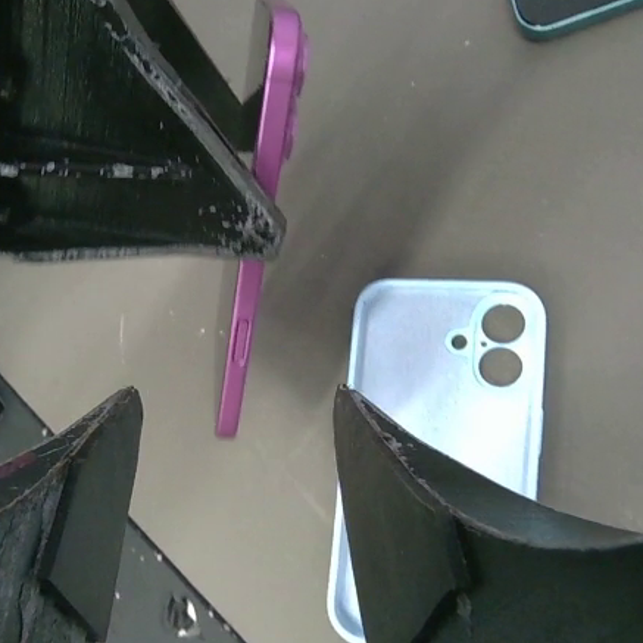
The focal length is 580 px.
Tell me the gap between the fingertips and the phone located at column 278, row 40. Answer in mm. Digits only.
91
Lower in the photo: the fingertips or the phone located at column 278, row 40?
the fingertips
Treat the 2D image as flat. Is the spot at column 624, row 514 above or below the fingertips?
below
